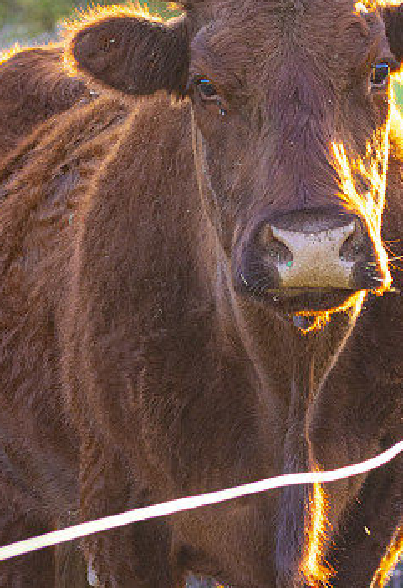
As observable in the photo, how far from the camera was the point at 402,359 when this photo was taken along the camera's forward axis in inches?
311

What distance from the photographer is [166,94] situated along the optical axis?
833 cm

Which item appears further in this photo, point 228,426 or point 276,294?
point 228,426

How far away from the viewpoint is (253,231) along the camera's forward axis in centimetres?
629

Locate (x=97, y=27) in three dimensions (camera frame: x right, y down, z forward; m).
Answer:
(-0.27, -0.68, 7.65)

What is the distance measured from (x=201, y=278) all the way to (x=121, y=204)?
61cm

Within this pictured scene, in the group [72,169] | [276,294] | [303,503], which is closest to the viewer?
[276,294]

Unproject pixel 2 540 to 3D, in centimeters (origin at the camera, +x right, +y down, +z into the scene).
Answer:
(-72, 89, 1072)

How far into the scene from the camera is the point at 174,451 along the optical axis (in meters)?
7.72

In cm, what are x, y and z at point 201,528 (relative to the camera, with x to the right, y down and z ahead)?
(0, 62, 786)

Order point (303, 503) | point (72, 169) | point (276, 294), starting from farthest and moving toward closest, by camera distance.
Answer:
point (72, 169), point (303, 503), point (276, 294)

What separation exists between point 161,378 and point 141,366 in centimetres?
9

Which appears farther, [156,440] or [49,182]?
[49,182]

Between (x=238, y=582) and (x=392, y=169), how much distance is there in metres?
1.22

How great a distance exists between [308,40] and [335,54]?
0.23 feet

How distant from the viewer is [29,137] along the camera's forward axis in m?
11.3

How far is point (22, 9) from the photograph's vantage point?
129 feet

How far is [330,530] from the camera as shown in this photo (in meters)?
7.89

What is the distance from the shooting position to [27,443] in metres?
10.00

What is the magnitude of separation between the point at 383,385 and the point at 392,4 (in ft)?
3.32

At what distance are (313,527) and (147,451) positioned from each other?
59cm

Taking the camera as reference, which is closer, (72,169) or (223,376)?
(223,376)

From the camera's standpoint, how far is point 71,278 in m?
8.88
